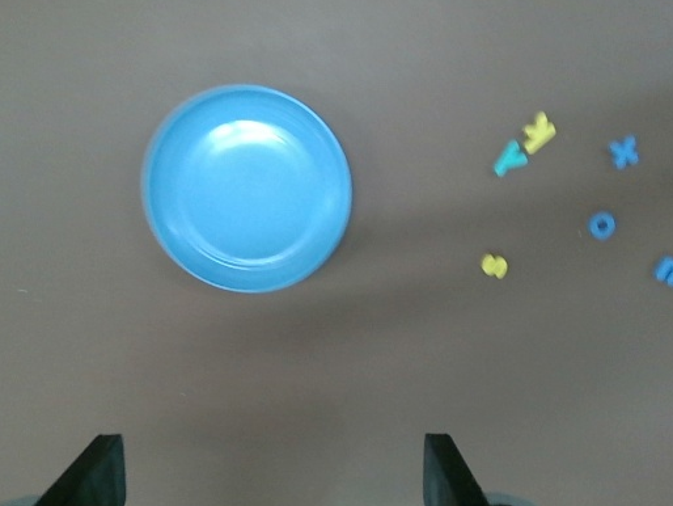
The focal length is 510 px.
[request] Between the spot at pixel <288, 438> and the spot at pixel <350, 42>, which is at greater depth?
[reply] The spot at pixel <288, 438>
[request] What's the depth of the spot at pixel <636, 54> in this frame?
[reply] Approx. 49.7 cm
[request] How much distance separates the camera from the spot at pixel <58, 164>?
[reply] Approx. 49.1 cm
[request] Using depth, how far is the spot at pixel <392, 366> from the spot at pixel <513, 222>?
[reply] Approx. 19.9 cm
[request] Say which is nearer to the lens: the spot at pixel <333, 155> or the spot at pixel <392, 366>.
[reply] The spot at pixel <333, 155>
